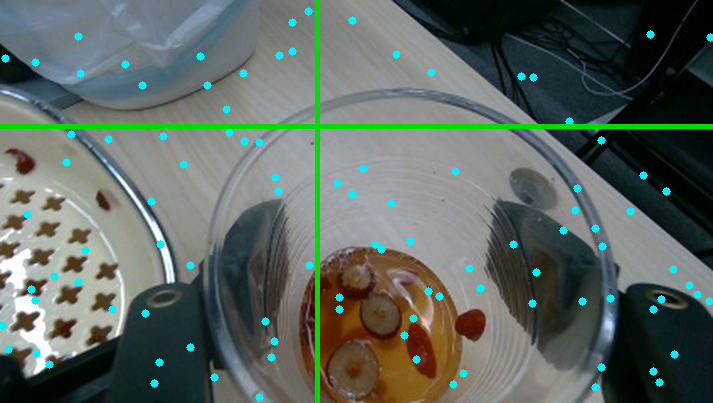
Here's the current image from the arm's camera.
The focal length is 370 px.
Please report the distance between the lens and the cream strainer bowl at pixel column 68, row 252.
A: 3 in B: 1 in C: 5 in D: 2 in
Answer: C
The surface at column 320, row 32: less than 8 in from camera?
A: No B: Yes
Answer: A
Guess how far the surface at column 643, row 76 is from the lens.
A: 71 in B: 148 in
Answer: A
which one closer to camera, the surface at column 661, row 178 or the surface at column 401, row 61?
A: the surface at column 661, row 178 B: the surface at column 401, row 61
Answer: B
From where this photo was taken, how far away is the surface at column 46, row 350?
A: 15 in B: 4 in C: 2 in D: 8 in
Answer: B
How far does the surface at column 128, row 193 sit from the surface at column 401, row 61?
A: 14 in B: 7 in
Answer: A
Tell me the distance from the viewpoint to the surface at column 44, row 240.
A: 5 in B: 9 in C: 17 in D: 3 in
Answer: A
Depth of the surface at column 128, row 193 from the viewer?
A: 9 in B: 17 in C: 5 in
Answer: C
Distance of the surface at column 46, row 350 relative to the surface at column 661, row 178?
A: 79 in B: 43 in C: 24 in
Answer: B
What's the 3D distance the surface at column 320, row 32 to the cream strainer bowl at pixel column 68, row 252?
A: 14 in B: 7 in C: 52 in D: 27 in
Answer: A
